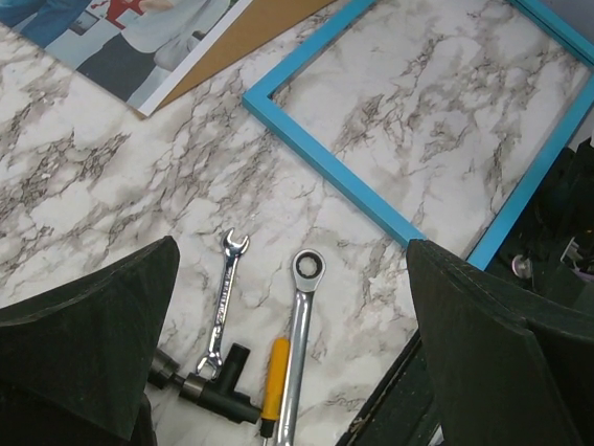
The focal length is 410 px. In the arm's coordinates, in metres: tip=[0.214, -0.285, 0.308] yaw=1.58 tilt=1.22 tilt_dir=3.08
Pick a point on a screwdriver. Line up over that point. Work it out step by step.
Screwdriver: at (280, 347)
Where the gripper would land: (251, 311)
Error right in the image ≈ 0.030 m
Error up in the image ≈ -0.035 m
Image right, in the arm's axes = (cos(yaw), sin(yaw)) = (cos(1.58), sin(1.58)) = (-0.009, 1.000)
Image up, in the arm's axes = (-sin(yaw), cos(yaw)) = (-1.000, -0.009)
Move = error right × image right + error up × image up = 0.030 × (-0.009, 1.000) + (-0.035) × (-1.000, -0.009) = (0.035, 0.030) m
Target = tip + move = (0.214, -0.285) + (0.035, 0.030) = (0.249, -0.255) m
Distance to move = √(0.035² + 0.030²) = 0.046 m
Lined up already (within 0.02 m)? 0.046 ≥ 0.02, so no
